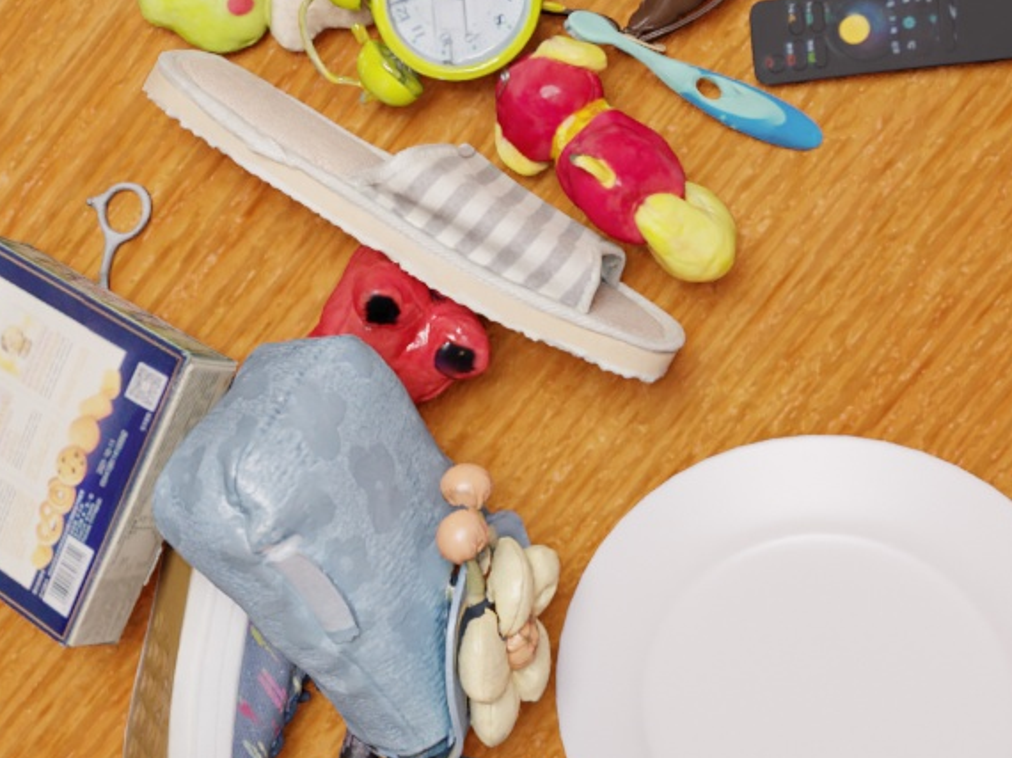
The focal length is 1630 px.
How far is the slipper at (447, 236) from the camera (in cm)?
72.8
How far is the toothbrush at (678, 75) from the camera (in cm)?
74.8
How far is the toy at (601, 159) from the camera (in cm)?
72.4
